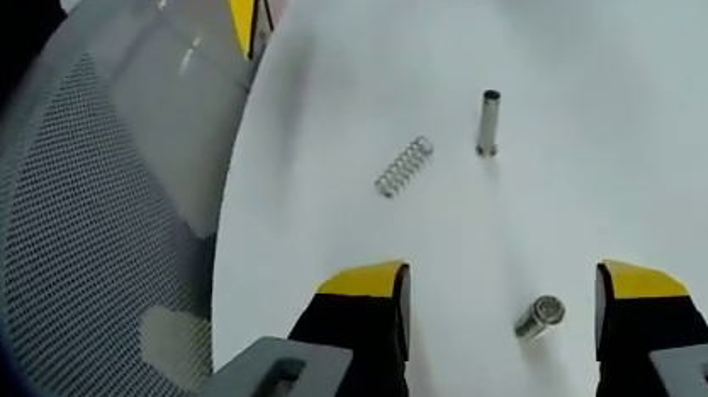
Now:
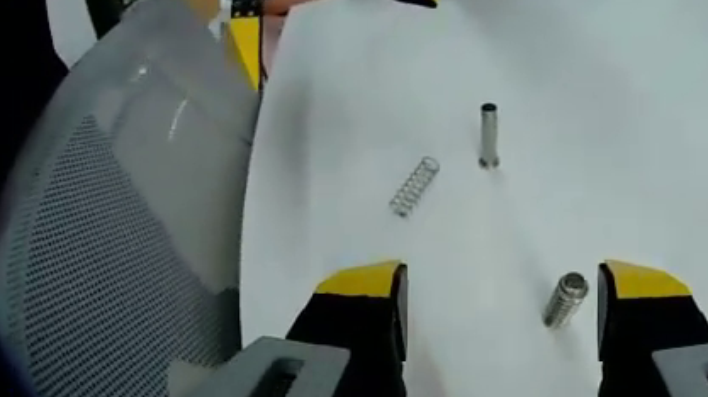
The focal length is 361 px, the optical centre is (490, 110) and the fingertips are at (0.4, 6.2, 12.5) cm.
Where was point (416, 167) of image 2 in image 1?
[408, 146]
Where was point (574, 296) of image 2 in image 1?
[547, 321]
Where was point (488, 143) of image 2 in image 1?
[486, 131]
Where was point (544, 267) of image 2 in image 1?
[526, 272]
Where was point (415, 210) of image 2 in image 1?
[402, 192]
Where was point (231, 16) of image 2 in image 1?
out of view
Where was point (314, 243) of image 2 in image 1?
[298, 211]
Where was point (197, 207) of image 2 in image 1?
[192, 153]
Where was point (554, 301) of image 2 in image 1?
[526, 318]
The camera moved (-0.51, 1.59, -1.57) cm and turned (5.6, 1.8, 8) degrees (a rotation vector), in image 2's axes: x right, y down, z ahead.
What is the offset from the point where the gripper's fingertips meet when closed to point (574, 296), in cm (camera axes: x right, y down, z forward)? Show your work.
Match in image 1: (547, 321)
Lens distortion: too large to triangulate
Depth ≈ 15.6 cm
Right of the camera ≈ 4.1 cm
Down from the camera ≈ 9.1 cm
From the fingertips = (right, down, depth) − fingertips = (4.1, 9.1, 15.6) − (0.4, 6.2, 12.5) = (3.7, 2.9, 3.1) cm
Between the fingers? no
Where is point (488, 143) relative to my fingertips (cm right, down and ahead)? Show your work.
Match in image 1: (486, 131)
Lens distortion: small
Without the rotation = (486, 131) rotated by (-5.6, -1.8, -8) degrees = (480, 168)
Parallax in y = 168 − 143 = 25 px
Pixels from centre = 168 − 110 = 58 px
Depth = (focal length × move down − pixels from centre × move ahead) ÷ parallax = (361 × 1.59 − 58 × (-1.57)) ÷ 25 = (573.99 − (-91.06)) ÷ 25 = 665.05 ÷ 25 = 26.6 cm
Right of the camera = (x − centre x) × depth ÷ focal length = (488 − 490) × 26.6 ÷ 361 = -0.1 cm
Down from the camera = (y − centre y) × depth ÷ focal length = (143 − 110) × 26.6 ÷ 361 = 2.4 cm
From the fingertips = (right, down, depth) − fingertips = (-0.1, 2.4, 26.6) − (0.4, 6.2, 12.5) = (-0.5, -3.8, 14.1) cm
Between the fingers? no
